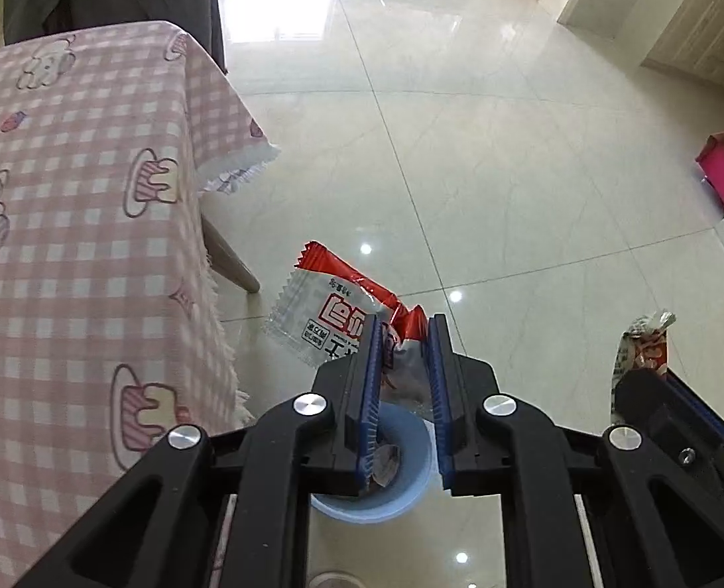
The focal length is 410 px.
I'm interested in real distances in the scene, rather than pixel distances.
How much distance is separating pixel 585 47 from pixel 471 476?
9.192 ft

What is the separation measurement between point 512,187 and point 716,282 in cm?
107.4

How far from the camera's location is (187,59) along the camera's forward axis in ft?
1.033

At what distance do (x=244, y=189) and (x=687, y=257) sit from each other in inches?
67.06

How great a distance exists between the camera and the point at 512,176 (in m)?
1.293

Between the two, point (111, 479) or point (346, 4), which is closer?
point (111, 479)

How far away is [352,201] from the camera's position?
1138mm

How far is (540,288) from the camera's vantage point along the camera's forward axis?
112.2 centimetres

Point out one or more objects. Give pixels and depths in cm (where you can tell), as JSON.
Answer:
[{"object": "desk", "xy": [38, 227]}, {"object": "white-and-red crinkled plastic snack wrapper", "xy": [330, 310], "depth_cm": 14.4}, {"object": "round pale-blue plastic bin", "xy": [402, 479], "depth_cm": 70.3}]

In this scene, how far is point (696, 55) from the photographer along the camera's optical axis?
1.973 meters

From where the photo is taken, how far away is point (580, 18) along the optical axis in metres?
2.024

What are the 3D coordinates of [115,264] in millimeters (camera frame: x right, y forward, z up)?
(-143, 205, 11)

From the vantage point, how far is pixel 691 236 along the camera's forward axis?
4.458ft

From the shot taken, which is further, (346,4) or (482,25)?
(482,25)

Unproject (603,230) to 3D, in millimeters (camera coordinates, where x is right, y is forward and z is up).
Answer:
(861, 1268, 203)

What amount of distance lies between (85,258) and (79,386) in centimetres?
7.5

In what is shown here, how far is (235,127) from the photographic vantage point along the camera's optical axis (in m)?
0.442

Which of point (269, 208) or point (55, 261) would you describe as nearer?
point (55, 261)
